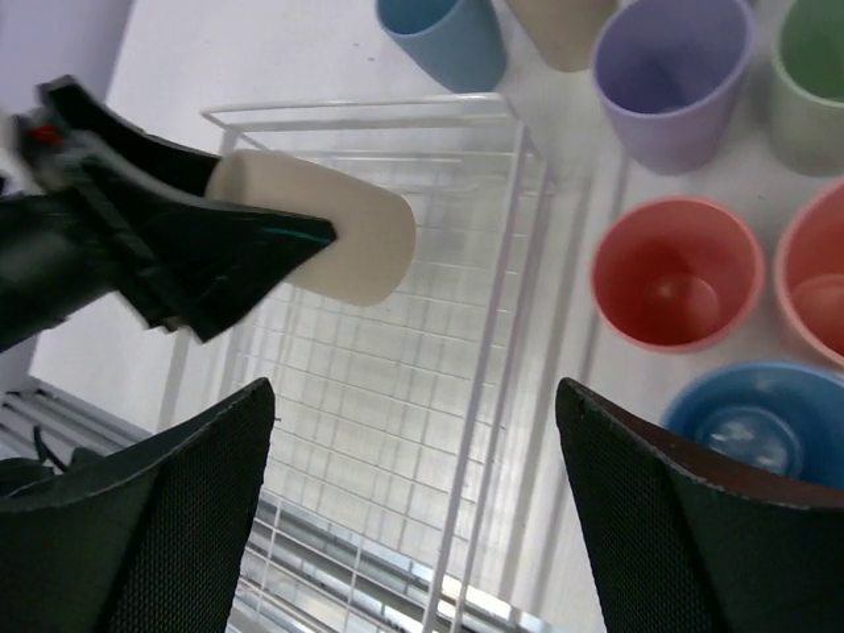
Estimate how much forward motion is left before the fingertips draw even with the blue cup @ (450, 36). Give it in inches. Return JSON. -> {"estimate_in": 12}
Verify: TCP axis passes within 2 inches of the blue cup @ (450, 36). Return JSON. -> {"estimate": true}
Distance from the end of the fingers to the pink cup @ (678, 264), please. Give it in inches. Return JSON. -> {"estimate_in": 10}
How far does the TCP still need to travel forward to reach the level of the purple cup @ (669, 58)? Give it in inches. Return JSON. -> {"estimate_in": 10}
